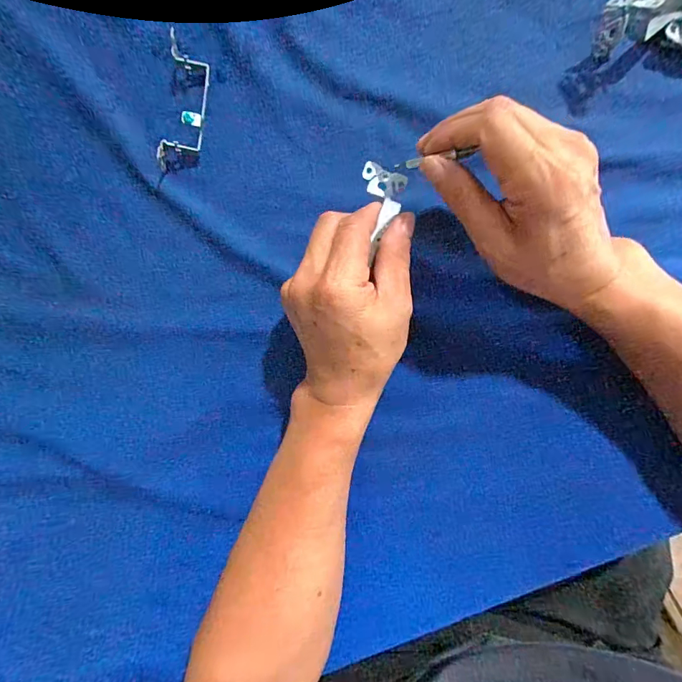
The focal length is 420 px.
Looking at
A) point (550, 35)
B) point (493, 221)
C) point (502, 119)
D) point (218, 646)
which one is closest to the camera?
point (502, 119)

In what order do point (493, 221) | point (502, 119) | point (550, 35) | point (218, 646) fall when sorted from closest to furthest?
point (502, 119)
point (493, 221)
point (218, 646)
point (550, 35)

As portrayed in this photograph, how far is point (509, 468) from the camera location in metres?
0.341

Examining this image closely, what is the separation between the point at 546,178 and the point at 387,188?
0.110 meters

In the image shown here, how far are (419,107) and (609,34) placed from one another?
0.453 ft

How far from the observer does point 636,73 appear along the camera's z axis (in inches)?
12.26

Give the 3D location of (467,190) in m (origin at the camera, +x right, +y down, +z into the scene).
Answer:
(0.072, -0.085, 0.239)

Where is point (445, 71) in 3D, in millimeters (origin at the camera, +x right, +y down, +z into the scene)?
(82, -212, 331)

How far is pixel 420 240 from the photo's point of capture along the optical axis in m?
0.323

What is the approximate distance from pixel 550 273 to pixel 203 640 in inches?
12.51

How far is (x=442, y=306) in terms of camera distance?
1.107 ft

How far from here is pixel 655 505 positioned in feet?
0.986

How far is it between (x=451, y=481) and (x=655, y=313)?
0.191 meters

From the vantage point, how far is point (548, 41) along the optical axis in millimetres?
323

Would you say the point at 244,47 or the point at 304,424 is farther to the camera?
the point at 244,47

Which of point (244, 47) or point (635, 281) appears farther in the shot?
point (244, 47)

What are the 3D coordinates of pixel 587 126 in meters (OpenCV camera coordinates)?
(0.193, -0.168, 0.331)

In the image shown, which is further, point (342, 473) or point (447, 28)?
point (447, 28)

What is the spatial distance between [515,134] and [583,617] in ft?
1.348

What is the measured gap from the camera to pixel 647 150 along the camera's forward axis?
0.340 metres

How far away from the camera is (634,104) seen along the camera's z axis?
0.323 meters

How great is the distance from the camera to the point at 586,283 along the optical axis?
0.801 feet

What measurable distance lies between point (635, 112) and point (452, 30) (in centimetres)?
15.4
